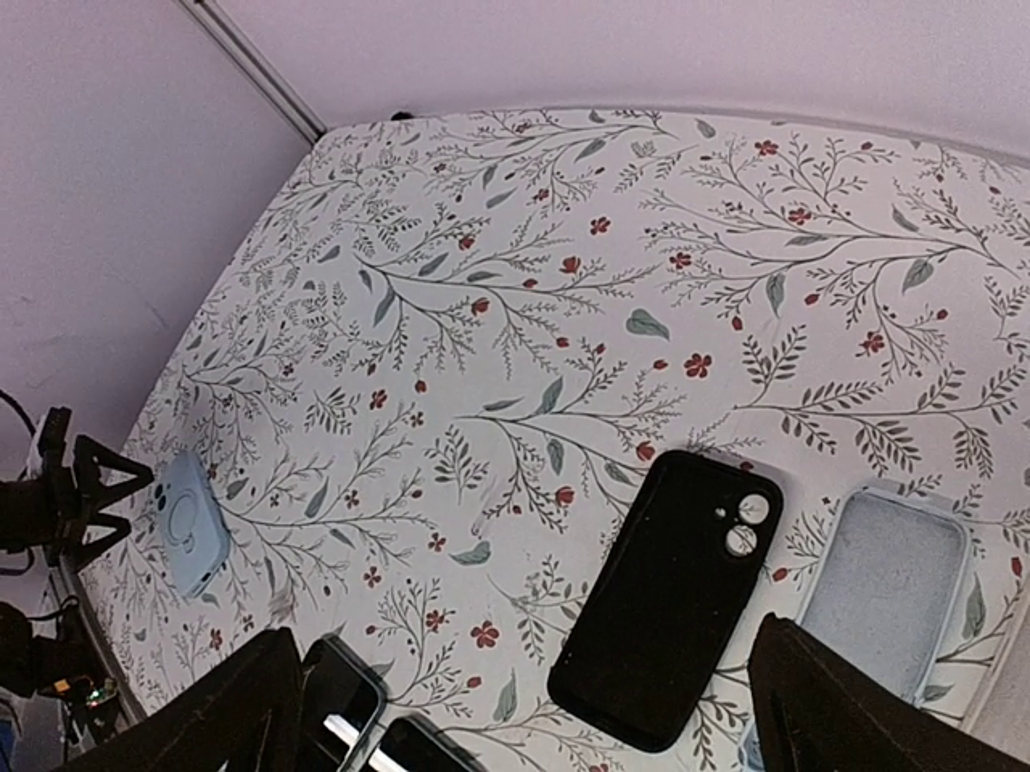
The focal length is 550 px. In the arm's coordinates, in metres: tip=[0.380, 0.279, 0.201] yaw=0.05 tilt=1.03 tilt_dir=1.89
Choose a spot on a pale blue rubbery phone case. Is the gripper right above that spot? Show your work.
Pale blue rubbery phone case: at (195, 534)
Where the gripper would land: (678, 662)
Gap right in the picture ≈ -0.398 m
Gap up in the picture ≈ 0.102 m
Picture right, in the arm's axes = (cos(yaw), sin(yaw)) = (cos(0.05), sin(0.05)) = (0.999, 0.050)
Picture up, in the arm's axes = (-sin(yaw), cos(yaw)) = (-0.050, 0.999)
Move = gap right × picture right + gap up × picture up = -0.398 × (0.999, 0.050) + 0.102 × (-0.050, 0.999) = (-0.403, 0.082) m
Target = tip + move = (0.380, 0.279) + (-0.403, 0.082) = (-0.023, 0.361) m
Length of the move = √((-0.403)² + 0.082²) = 0.411 m
Lined up (within 0.02 m)? 0.411 ≥ 0.02, so no
